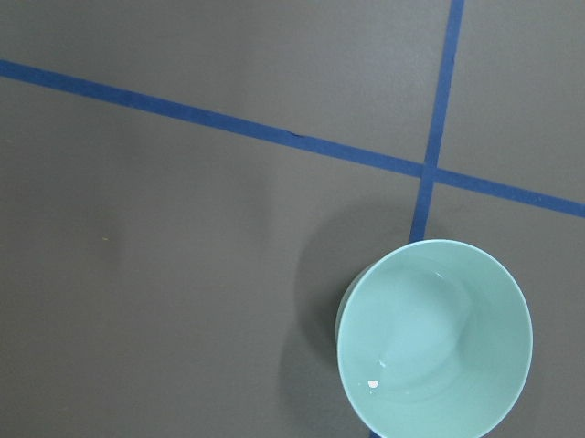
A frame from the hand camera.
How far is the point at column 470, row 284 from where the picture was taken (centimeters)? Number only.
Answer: 27.1
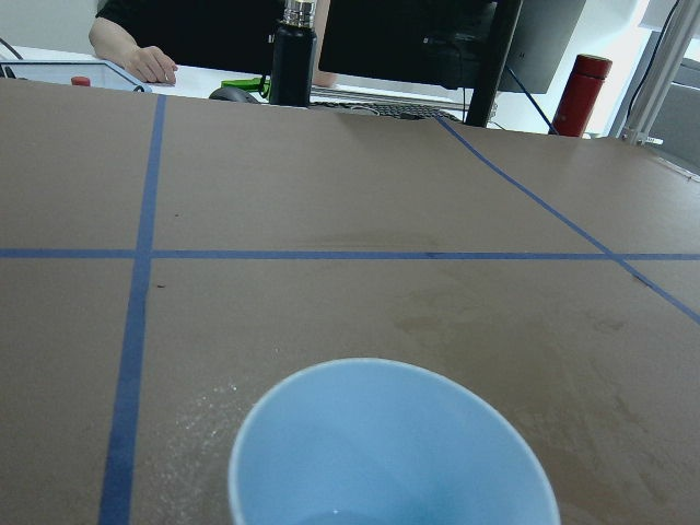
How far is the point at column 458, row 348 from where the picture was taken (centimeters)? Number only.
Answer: 30.6
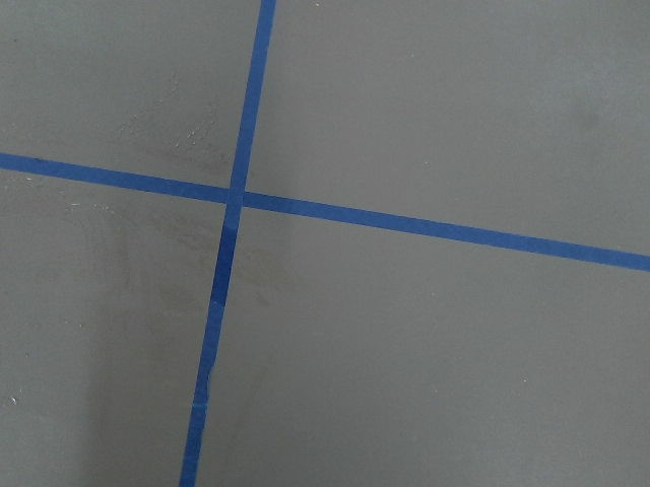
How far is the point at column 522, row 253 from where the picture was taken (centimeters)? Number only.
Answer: 30.7
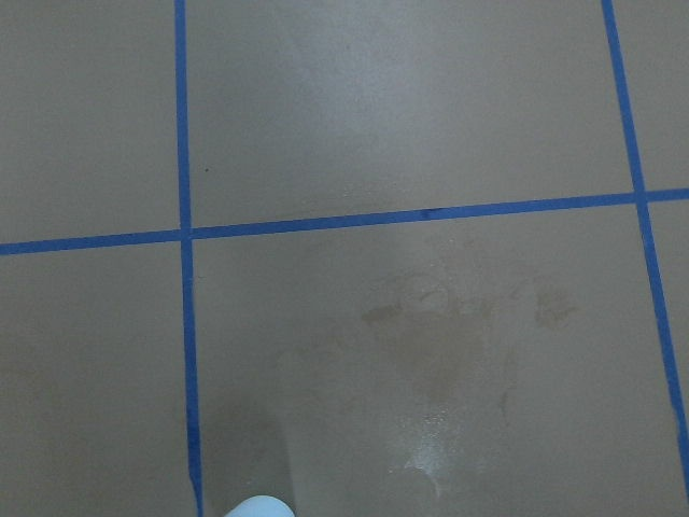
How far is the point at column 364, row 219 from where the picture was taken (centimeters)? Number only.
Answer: 43.5
